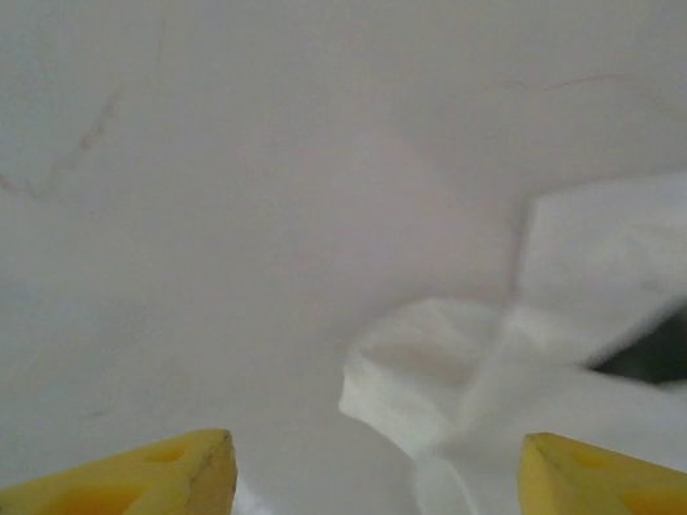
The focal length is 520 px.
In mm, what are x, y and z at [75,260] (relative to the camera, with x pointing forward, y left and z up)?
(298, 152, -2)

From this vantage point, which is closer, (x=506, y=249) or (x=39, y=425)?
(x=506, y=249)

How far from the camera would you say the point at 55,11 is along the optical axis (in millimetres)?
334

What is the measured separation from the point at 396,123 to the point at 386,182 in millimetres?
33

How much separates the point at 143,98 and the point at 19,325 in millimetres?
148

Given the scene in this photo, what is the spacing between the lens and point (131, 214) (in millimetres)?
296

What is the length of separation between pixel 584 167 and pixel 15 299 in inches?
12.53

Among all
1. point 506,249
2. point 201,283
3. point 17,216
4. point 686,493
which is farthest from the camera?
point 17,216

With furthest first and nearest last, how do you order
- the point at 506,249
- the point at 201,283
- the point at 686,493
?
the point at 201,283 > the point at 506,249 > the point at 686,493

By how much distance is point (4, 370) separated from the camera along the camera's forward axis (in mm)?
296

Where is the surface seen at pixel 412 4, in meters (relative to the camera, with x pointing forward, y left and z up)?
(0.282, -0.038, 0.138)

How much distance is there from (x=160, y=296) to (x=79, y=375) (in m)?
0.062

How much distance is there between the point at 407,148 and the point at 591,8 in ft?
0.389

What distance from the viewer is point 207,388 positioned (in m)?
0.267

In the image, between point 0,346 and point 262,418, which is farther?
point 0,346

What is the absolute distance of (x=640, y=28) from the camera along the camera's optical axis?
252 millimetres

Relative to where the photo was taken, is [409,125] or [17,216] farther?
[17,216]

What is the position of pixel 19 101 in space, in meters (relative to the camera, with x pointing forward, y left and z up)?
(0.328, 0.199, 0.096)

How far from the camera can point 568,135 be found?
9.85 inches

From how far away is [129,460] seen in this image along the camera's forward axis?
0.079 m

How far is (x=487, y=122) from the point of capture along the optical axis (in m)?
0.261

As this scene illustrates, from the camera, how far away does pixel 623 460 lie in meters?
0.075
